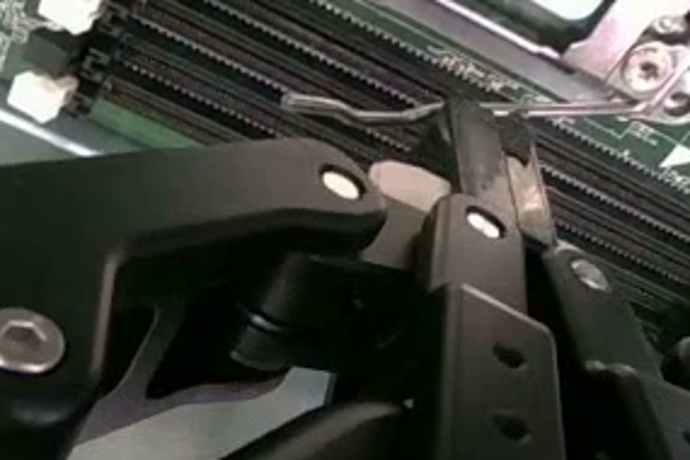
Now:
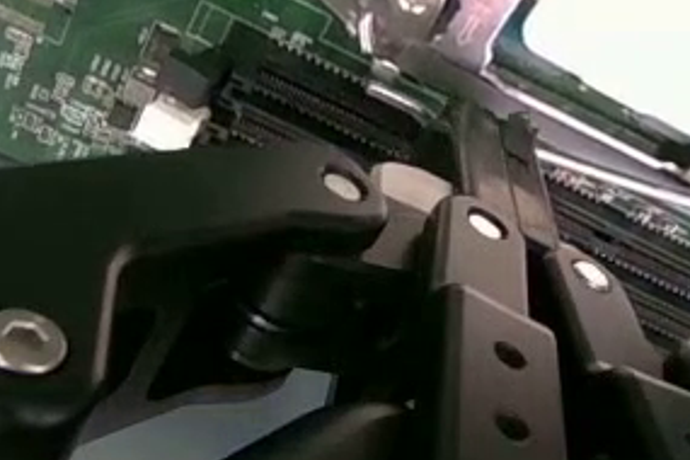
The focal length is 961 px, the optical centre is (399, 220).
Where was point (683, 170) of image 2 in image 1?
[560, 54]
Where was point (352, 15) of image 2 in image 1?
out of view
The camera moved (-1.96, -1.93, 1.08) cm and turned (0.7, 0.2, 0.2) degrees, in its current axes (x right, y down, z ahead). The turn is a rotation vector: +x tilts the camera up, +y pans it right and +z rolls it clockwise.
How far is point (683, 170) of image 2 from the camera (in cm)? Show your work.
Match in image 1: (560, 54)
Lens distortion: small
Without the rotation = (560, 54) rotated by (-0.7, -0.2, -0.2) degrees = (556, 66)
Shift in x = 556 - 683 = -127 px
Pixels from centre = 556 - 399 = 157 px
Depth = (focal length × move right - pixels from centre × move ahead) / shift = (961 × (-1.96) - 157 × 1.08) / (-127) = (-1883.56 - 169.56) / (-127) = -2053.12 / (-127) = 16.2 cm
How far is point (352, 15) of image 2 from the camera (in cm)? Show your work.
Match in image 1: out of view, so can't triangulate
Estimated depth ≈ 15.1 cm
